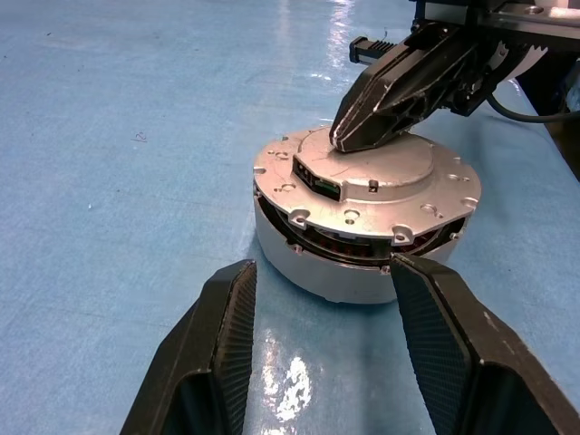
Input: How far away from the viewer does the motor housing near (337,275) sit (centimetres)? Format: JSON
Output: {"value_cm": 12.6}
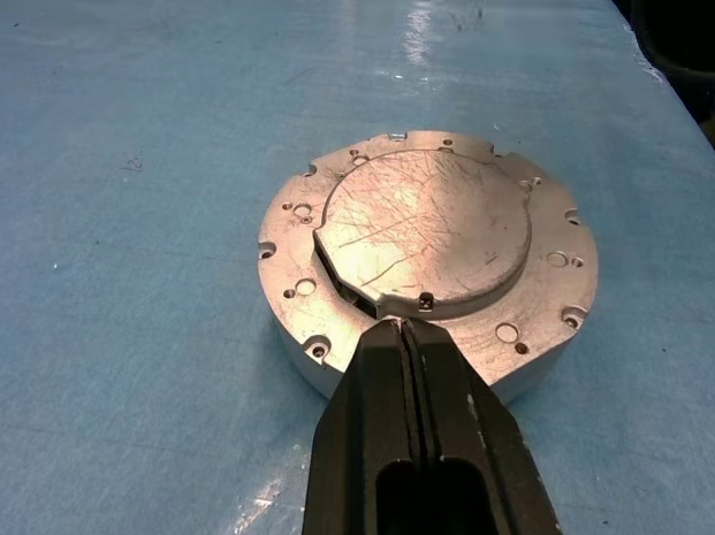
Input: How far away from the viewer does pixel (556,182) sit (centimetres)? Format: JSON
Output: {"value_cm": 14.6}
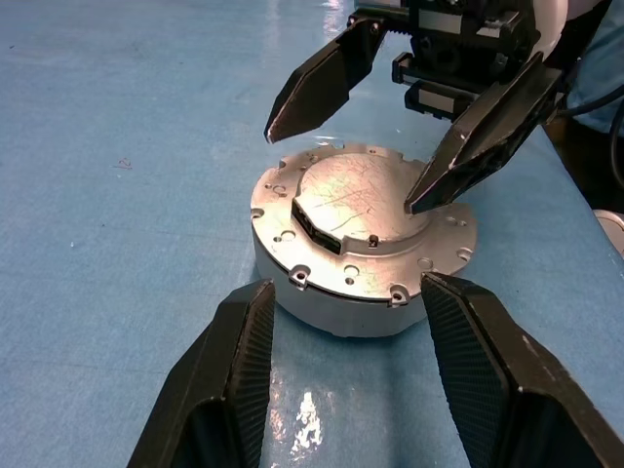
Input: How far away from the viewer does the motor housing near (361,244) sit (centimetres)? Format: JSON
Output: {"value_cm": 13.6}
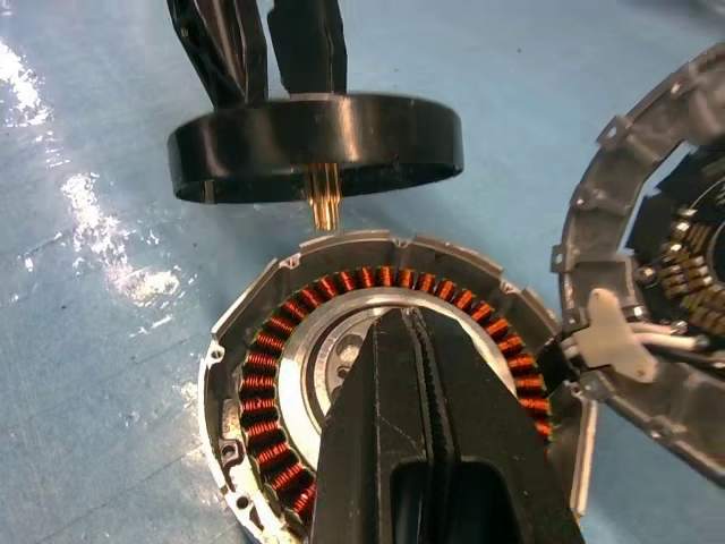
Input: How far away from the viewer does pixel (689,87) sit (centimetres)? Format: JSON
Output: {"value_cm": 9.4}
